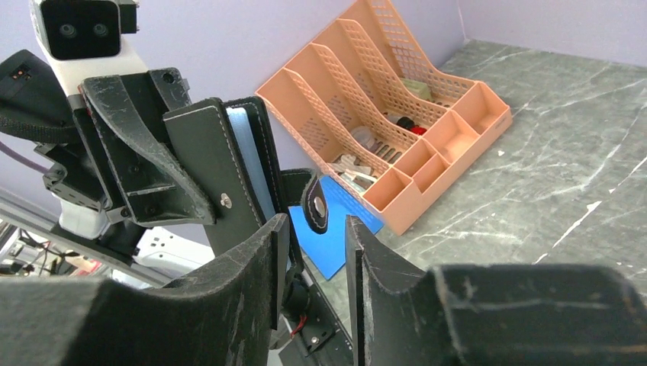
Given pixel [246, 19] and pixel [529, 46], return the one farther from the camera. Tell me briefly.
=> Pixel [529, 46], by depth.
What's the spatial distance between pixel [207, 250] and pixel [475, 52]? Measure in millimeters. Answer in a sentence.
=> It's about 788 millimetres.
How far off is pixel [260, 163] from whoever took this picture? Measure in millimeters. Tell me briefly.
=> Around 171 millimetres.
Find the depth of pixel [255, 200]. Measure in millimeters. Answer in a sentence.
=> That's 163 millimetres.
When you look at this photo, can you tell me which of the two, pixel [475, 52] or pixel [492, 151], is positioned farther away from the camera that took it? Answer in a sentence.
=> That's pixel [475, 52].
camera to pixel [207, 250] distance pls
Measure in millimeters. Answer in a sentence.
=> It's roughly 556 millimetres from the lens.
